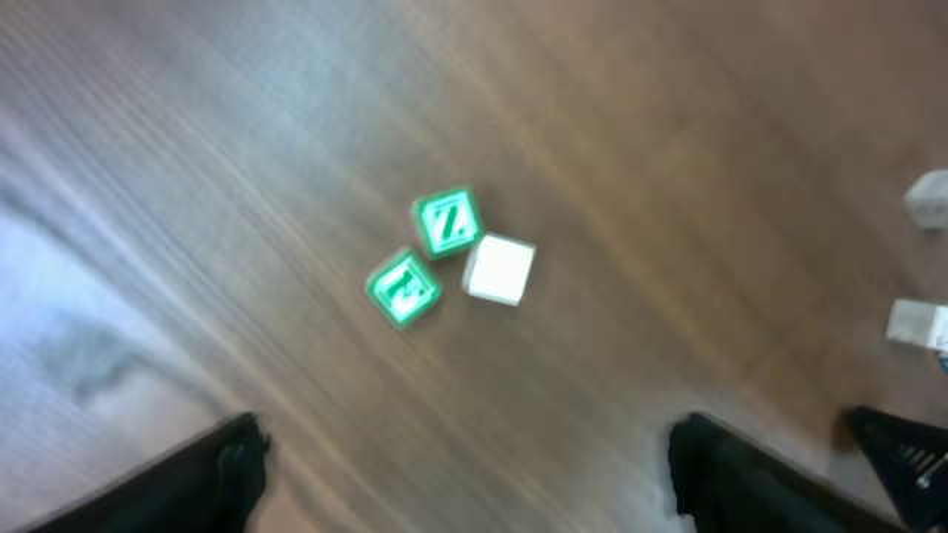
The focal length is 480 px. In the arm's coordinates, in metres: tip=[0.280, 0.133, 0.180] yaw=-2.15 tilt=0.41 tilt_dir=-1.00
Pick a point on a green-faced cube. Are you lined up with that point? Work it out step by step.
Green-faced cube: at (403, 287)
Where the gripper would land: (418, 307)
Error right in the picture ≈ -0.007 m
Error up in the picture ≈ 0.011 m
Picture right, in the arm's axes = (cos(yaw), sin(yaw)) = (cos(-2.15), sin(-2.15)) = (-0.547, -0.837)
Picture up, in the arm's axes = (-sin(yaw), cos(yaw)) = (0.837, -0.547)
Move = error right · picture right + error up · picture up = -0.007 · (-0.547, -0.837) + 0.011 · (0.837, -0.547) = (0.013, 0.000) m
Target = tip + move = (0.280, 0.133) + (0.013, 0.000) = (0.293, 0.133) m
Distance to move = √(0.013² + 0.000²) = 0.013 m
Lined up (within 0.02 m)? 0.013 < 0.02, so yes
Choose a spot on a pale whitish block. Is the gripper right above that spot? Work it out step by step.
Pale whitish block: at (501, 256)
Where the gripper would land: (418, 307)
Error right in the picture ≈ 0.045 m
Error up in the picture ≈ 0.026 m
Picture right, in the arm's axes = (cos(yaw), sin(yaw)) = (cos(-2.15), sin(-2.15)) = (-0.547, -0.837)
Picture up, in the arm's axes = (-sin(yaw), cos(yaw)) = (0.837, -0.547)
Move = error right · picture right + error up · picture up = 0.045 · (-0.547, -0.837) + 0.026 · (0.837, -0.547) = (-0.003, -0.052) m
Target = tip + move = (0.280, 0.133) + (-0.003, -0.052) = (0.277, 0.081) m
Distance to move = √((-0.003)² + (-0.052)²) = 0.052 m
Lined up (within 0.02 m)? 0.052 ≥ 0.02, so no
